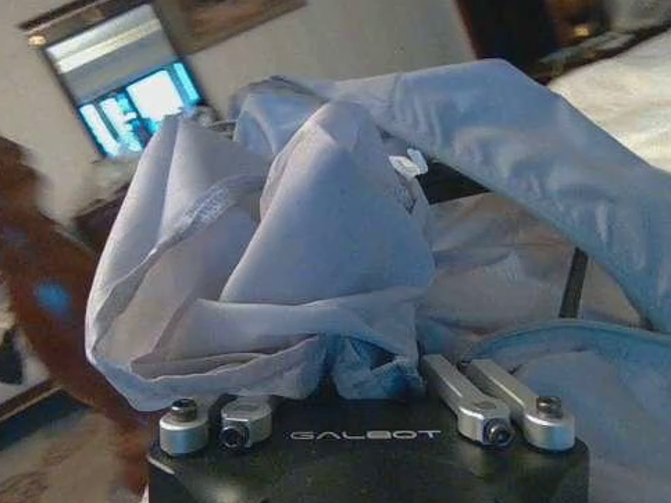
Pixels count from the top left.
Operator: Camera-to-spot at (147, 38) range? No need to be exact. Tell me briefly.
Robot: Roughly 3.1 metres from the viewpoint.
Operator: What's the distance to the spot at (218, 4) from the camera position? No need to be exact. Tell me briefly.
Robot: It's roughly 3.2 metres from the lens.
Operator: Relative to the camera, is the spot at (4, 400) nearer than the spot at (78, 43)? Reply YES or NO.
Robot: YES
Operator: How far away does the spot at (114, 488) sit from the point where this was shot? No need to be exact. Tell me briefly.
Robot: Close to 2.0 metres.
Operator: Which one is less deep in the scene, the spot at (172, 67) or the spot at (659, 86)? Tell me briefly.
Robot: The spot at (659, 86) is closest.
